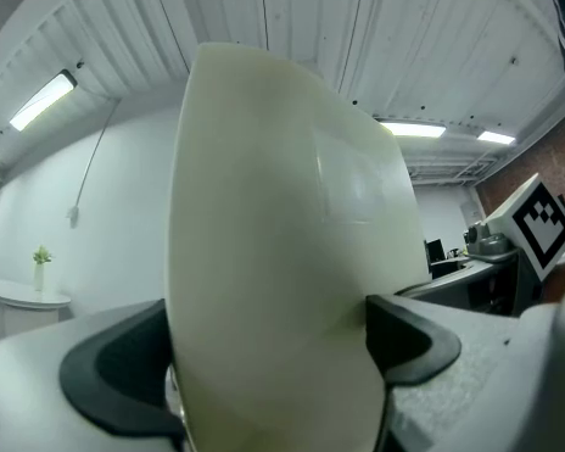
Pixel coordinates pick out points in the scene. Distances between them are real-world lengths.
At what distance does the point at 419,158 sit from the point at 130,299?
4.706 m

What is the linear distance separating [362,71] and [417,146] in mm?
2145

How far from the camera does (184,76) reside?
126.8 centimetres

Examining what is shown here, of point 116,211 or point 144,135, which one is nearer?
point 116,211

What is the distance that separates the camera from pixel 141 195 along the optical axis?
944mm

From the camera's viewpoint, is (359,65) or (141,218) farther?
(359,65)

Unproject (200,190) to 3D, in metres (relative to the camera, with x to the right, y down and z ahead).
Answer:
(-0.046, -0.020, 0.096)

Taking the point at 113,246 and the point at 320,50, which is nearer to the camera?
the point at 113,246

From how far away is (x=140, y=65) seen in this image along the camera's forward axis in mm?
1020

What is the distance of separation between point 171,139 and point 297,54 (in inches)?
53.65

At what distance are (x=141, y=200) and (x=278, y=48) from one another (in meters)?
1.665

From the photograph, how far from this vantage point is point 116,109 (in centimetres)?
121.2

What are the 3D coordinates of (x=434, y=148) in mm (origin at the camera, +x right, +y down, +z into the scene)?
(2974, -1466, 2830)

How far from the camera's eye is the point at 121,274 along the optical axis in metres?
0.819

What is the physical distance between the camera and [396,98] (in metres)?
1.827

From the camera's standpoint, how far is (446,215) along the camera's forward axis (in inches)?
163.45

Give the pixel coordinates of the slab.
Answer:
[275, 307]

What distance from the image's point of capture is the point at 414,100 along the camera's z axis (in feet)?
6.026
